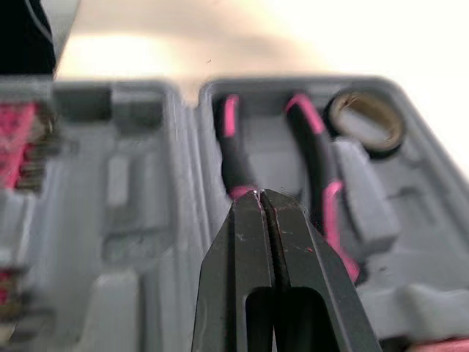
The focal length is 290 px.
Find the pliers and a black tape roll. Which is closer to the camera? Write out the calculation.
Pliers: pixel (327, 210), depth ≈ 12.2 cm
Black tape roll: pixel (365, 103), depth ≈ 16.9 cm
Comparison: 12.2 < 16.9
Closer: pliers
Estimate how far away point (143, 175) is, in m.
0.130
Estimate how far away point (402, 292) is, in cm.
11.0
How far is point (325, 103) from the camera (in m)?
0.166
